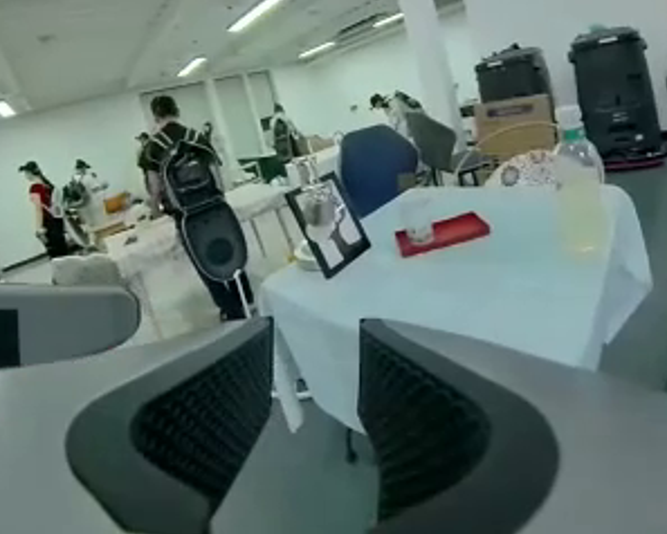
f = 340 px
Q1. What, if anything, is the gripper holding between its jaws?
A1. The gripper is not holding anything between its jaws.

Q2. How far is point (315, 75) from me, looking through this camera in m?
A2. roughly 5.10 m

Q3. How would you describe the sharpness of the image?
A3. Somewhat soft and blurry

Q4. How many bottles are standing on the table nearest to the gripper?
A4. One bottle

